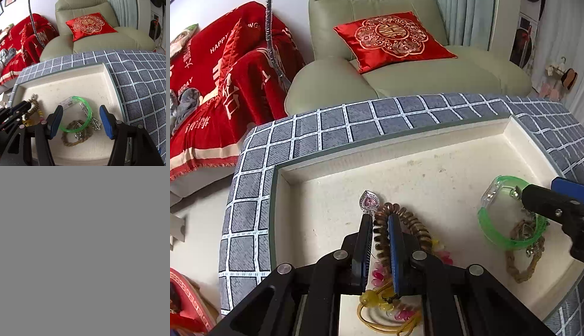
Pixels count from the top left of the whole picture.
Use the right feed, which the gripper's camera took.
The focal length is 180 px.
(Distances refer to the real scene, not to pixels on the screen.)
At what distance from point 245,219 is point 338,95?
370 mm

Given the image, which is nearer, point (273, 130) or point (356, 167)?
point (356, 167)

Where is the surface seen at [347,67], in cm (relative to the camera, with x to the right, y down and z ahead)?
(-11.3, -37.5, 60.0)

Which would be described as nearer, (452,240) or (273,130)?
(452,240)

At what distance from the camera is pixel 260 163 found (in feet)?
0.67

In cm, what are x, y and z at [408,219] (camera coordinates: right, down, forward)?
(2.4, 3.9, 13.3)

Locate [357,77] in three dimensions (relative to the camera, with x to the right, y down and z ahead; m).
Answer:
(-0.064, -0.289, 0.534)

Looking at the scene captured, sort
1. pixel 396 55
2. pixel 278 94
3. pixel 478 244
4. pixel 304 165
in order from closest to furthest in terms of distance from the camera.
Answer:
1. pixel 478 244
2. pixel 304 165
3. pixel 278 94
4. pixel 396 55

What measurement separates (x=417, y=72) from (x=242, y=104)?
2.060 feet

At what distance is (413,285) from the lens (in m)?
0.06

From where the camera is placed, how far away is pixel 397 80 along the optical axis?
1.700 feet

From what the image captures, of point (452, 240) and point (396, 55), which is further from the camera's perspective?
point (396, 55)

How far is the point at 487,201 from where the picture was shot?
148 millimetres

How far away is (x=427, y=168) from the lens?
0.596ft

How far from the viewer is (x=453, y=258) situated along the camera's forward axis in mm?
125

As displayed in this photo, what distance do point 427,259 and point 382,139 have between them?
0.12 metres

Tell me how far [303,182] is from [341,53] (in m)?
0.81

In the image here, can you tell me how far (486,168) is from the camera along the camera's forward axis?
0.18m

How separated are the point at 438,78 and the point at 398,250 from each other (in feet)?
1.86

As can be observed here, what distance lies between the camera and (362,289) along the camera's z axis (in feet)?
0.20

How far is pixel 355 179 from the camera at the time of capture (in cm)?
18.0

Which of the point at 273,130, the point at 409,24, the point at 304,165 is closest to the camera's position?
the point at 304,165

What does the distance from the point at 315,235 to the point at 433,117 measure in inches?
8.19
